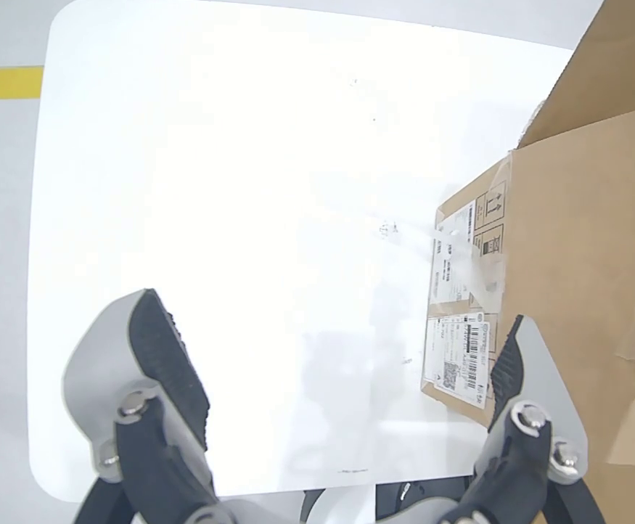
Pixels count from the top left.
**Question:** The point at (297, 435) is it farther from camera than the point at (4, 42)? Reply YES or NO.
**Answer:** NO.

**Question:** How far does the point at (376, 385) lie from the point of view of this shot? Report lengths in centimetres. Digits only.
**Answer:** 40

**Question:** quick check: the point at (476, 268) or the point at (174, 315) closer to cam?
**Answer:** point at (476, 268)

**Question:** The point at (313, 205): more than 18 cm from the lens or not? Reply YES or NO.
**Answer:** YES.

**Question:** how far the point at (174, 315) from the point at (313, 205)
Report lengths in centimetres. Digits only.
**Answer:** 21

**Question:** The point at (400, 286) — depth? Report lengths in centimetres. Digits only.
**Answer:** 43

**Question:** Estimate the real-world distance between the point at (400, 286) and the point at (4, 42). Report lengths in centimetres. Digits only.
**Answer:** 137

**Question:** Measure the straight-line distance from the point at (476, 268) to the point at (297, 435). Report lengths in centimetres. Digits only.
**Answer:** 27

